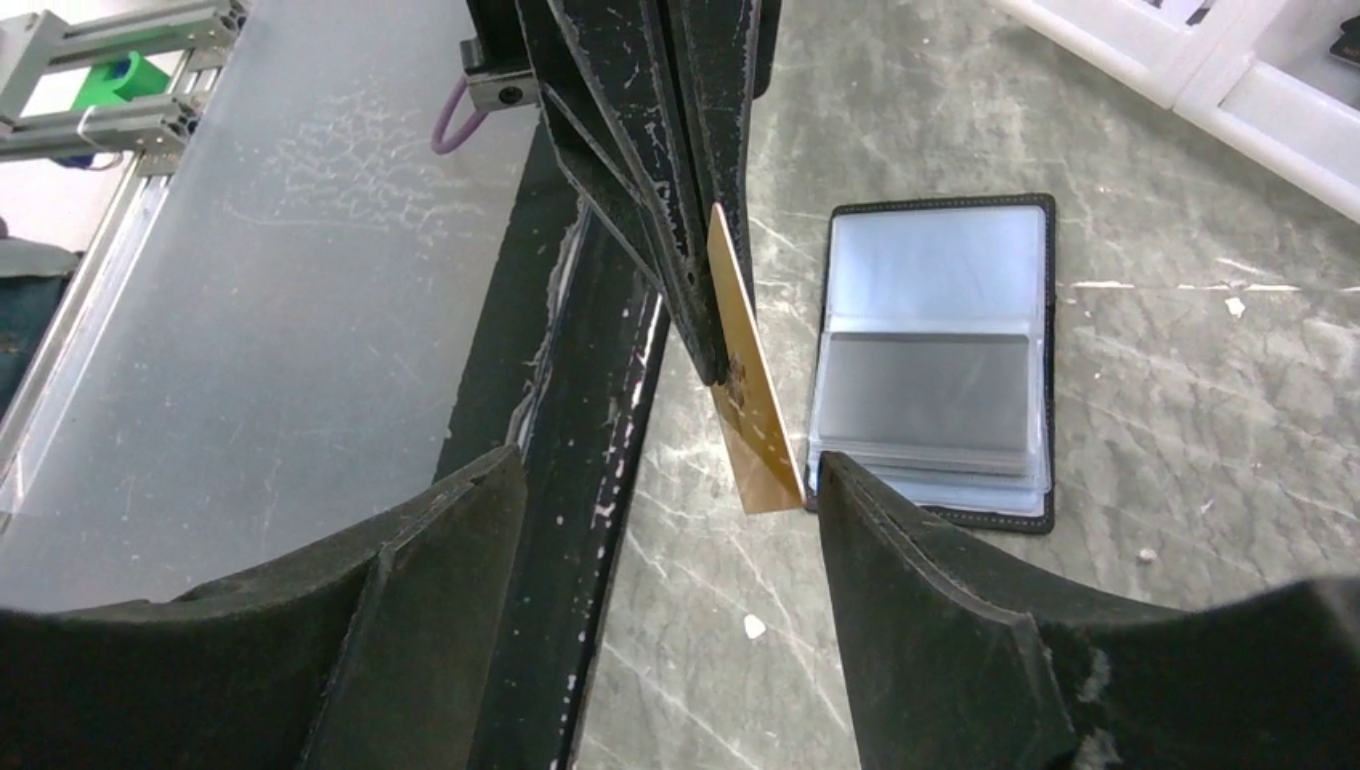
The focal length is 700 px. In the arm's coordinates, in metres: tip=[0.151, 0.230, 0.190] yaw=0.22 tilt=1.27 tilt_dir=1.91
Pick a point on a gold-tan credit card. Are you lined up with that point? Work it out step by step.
Gold-tan credit card: pixel (748, 441)
Going straight down, the gripper lands at: (820, 568)
Offset right in the image ~ 0.016 m (measured parallel to the ground, though from here the point appears left of the landing spot)
Offset up in the image ~ 0.007 m
Image right, in the arm's axes = (cos(yaw), sin(yaw)) = (cos(0.22), sin(0.22)) = (0.976, 0.218)
Image up, in the arm's axes = (-sin(yaw), cos(yaw)) = (-0.218, 0.976)
Move = offset right * image right + offset up * image up = 0.016 * (0.976, 0.218) + 0.007 * (-0.218, 0.976) = (0.014, 0.010) m
Target = tip + move = (0.151, 0.230) + (0.014, 0.010) = (0.165, 0.240) m
Distance to move = sqrt(0.014**2 + 0.010**2) = 0.017 m
Lined up (within 0.02 m)? 0.017 < 0.02, so yes
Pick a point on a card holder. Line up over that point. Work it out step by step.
Card holder: pixel (932, 385)
Going straight down, the gripper lands at: (820, 568)
Offset right in the image ~ 0.056 m
Offset up in the image ~ 0.073 m
Image right, in the arm's axes = (cos(yaw), sin(yaw)) = (cos(0.22), sin(0.22)) = (0.976, 0.218)
Image up, in the arm's axes = (-sin(yaw), cos(yaw)) = (-0.218, 0.976)
Move = offset right * image right + offset up * image up = 0.056 * (0.976, 0.218) + 0.073 * (-0.218, 0.976) = (0.039, 0.083) m
Target = tip + move = (0.151, 0.230) + (0.039, 0.083) = (0.190, 0.313) m
Distance to move = sqrt(0.039**2 + 0.083**2) = 0.092 m
Lined up before moving (within 0.02 m)? 0.092 >= 0.02, so no
